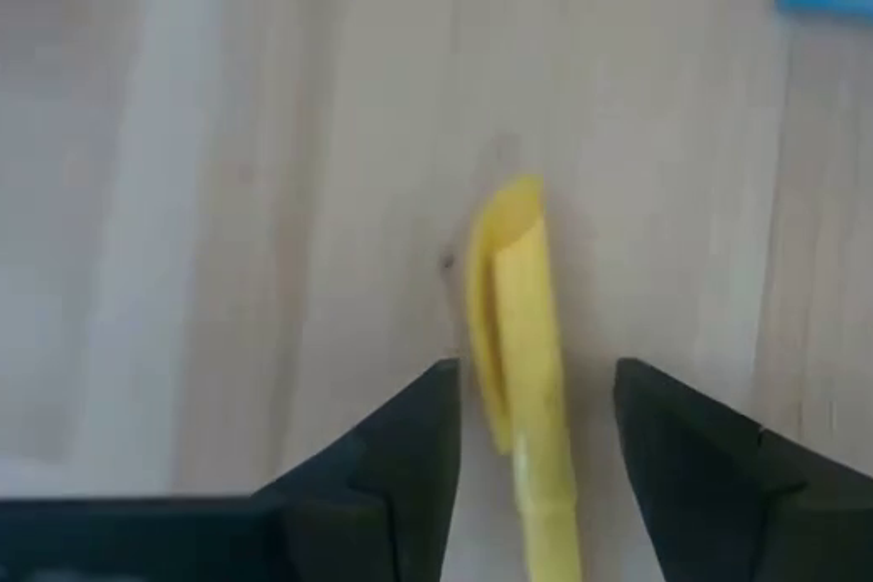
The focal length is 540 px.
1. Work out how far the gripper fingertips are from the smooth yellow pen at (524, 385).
8 mm
